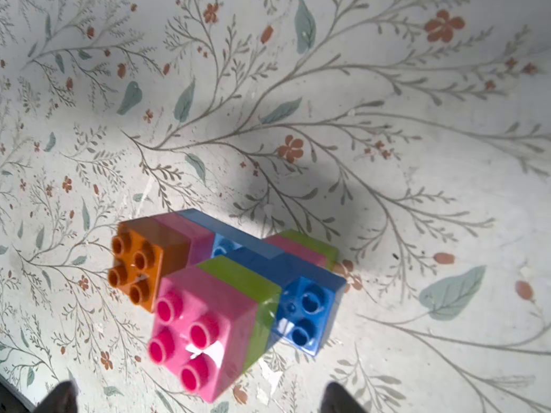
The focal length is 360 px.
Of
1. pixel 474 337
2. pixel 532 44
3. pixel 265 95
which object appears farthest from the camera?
pixel 265 95

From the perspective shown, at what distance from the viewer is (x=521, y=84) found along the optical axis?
17.7 centimetres

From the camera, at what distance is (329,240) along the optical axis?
219mm

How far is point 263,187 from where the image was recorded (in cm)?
23.4

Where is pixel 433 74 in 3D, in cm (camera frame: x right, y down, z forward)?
(7.4, -6.0, 19.0)

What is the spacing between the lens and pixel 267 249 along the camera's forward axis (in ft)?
0.584

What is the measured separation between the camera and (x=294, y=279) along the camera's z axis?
15.9 centimetres

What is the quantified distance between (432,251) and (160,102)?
0.204m

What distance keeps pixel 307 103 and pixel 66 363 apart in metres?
0.360

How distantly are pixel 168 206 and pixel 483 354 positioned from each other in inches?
8.16

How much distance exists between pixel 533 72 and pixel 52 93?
0.371 m

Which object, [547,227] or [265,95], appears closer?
[547,227]

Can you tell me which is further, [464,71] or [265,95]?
[265,95]

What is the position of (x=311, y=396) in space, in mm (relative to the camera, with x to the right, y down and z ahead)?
(20, 111, 234)

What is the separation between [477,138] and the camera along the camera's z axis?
0.186 m

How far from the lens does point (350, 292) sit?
21.7cm

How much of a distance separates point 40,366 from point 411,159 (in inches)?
17.54

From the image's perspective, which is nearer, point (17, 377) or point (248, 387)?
point (248, 387)

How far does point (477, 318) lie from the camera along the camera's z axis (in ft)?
0.633

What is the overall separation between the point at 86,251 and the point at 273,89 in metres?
0.237

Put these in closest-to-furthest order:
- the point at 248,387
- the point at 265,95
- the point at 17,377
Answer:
the point at 265,95 → the point at 248,387 → the point at 17,377

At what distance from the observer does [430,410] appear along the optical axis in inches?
8.10

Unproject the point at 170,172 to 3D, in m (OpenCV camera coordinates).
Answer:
(-0.083, -0.025, 0.267)
